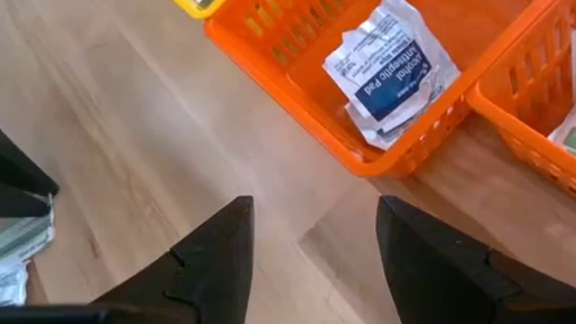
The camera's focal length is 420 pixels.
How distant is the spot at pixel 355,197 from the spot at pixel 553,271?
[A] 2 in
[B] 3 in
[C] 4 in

B

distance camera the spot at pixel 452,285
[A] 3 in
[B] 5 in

A

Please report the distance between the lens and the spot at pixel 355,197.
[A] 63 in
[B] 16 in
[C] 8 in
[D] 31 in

C

